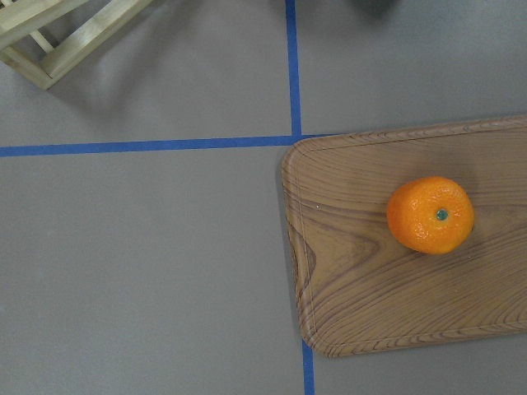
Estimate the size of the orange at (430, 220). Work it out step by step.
Real span ~ 6.8 cm
Edge pixels: (430, 177), (430, 253)
Apparent span = 253 - 177 = 76 px
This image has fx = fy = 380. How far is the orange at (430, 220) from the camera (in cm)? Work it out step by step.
Depth = focal length * real span / apparent span = 380 * 6.8 / 76 = 34.0 cm
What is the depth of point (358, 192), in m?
0.379
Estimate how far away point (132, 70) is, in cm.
39.5
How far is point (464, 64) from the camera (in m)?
0.403
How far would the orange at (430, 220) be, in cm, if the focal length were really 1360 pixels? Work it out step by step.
Depth = focal length * real span / apparent span = 1360 * 6.8 / 76 = 121.7 cm
